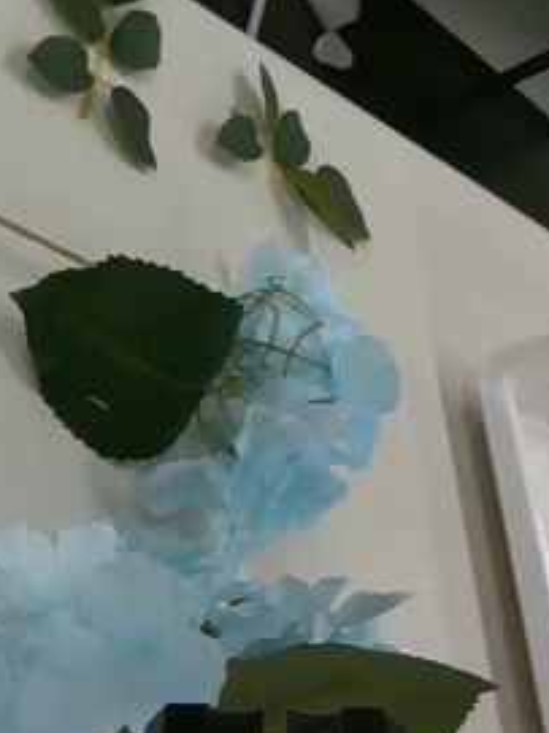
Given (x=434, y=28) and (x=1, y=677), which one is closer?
(x=1, y=677)

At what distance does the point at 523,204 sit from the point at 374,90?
790 mm

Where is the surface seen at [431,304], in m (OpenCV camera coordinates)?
(0.110, -0.045, 0.745)

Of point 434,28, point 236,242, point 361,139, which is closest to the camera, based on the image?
point 236,242

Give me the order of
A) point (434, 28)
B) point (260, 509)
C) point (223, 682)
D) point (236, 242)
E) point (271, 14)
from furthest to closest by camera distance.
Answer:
point (434, 28)
point (271, 14)
point (236, 242)
point (260, 509)
point (223, 682)

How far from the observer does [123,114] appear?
0.513 metres

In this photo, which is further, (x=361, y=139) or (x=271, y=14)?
(x=271, y=14)

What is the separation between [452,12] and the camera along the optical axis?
2932mm

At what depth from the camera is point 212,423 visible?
47.5 centimetres

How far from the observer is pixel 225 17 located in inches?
82.27

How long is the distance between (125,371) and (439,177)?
462 mm

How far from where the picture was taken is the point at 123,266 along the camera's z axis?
1.367 feet

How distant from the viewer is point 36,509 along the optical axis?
1.361 feet

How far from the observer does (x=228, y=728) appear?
0.347 ft

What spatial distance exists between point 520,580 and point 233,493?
0.988 feet

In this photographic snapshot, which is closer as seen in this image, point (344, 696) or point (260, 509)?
point (344, 696)

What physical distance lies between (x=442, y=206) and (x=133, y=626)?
55.2 centimetres

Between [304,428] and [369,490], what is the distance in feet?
0.543

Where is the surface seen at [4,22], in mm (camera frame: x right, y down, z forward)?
(-125, -159, 473)

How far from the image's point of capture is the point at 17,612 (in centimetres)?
35.1

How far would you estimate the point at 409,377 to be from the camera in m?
0.690

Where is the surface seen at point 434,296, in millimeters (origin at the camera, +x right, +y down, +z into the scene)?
(113, -51, 753)

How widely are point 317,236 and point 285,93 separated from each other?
0.099 m
